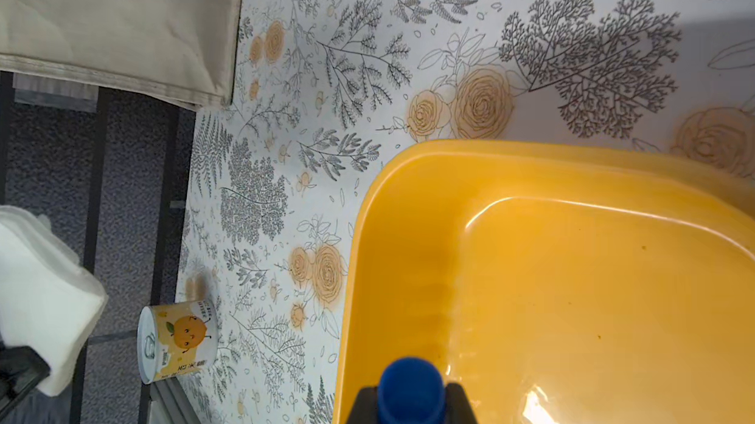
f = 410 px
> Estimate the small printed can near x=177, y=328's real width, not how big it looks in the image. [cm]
8.4 centimeters.
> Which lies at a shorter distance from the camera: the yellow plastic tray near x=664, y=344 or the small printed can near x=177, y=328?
The yellow plastic tray.
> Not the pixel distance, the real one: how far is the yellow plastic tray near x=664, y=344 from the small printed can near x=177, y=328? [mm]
445 millimeters.
